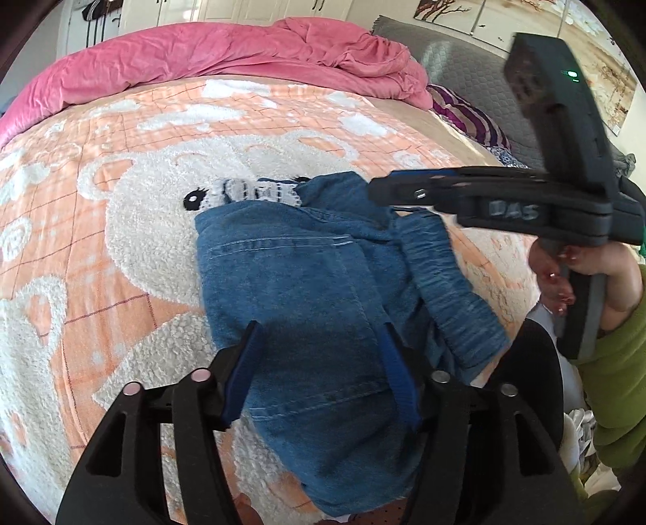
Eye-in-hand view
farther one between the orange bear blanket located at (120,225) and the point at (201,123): point at (201,123)
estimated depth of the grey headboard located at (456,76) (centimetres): 104
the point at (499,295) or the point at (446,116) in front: point at (499,295)
